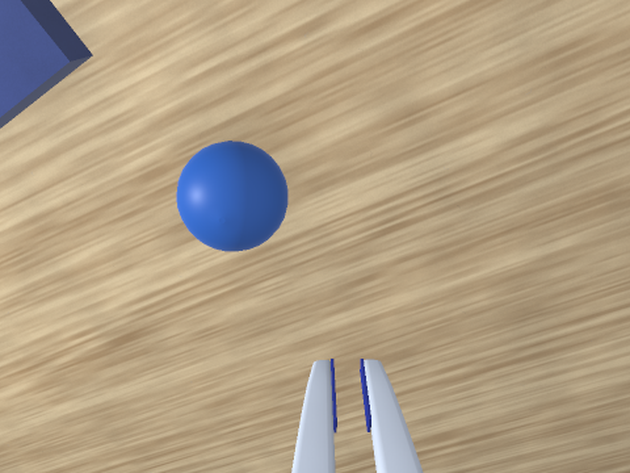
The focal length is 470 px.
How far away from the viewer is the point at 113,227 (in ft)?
0.942

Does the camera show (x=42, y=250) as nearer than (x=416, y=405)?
Yes

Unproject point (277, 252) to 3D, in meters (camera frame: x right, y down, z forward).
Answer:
(-0.023, 0.010, 0.291)

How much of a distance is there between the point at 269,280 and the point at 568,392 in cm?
22.7

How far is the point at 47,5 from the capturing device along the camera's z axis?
22.6cm

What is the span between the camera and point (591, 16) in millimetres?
226

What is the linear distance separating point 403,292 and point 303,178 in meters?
0.099

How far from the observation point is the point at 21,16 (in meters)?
0.212

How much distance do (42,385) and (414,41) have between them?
0.346 m

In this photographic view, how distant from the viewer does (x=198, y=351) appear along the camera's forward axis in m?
0.330

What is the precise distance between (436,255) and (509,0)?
14.0cm

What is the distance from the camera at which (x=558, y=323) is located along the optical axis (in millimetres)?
309

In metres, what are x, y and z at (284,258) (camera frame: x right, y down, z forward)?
(-0.019, 0.013, 0.293)

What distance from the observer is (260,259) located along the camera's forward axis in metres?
0.294

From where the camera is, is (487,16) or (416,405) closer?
(487,16)

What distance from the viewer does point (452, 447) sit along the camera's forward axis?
1.199 feet
